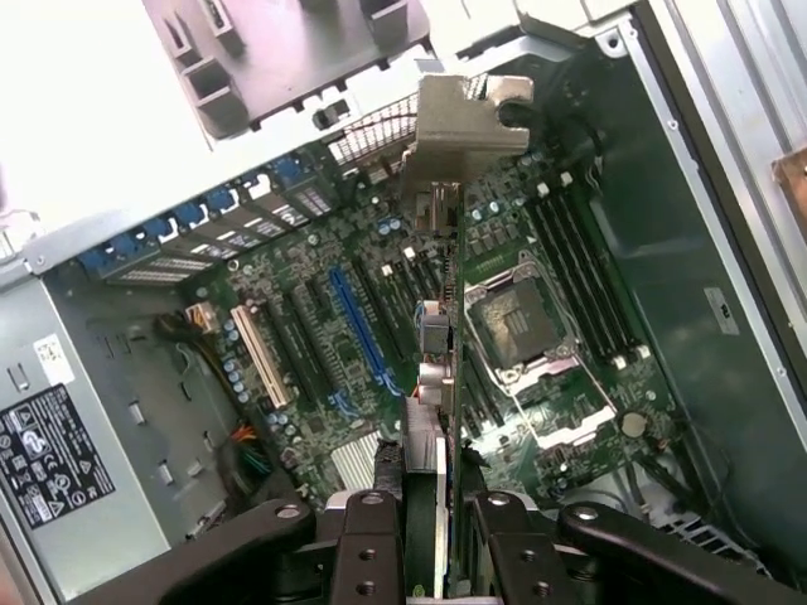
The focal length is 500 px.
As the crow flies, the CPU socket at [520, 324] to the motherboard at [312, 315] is 17 cm.
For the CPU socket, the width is 8 cm.
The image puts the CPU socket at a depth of 40 cm.
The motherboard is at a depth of 40 cm.
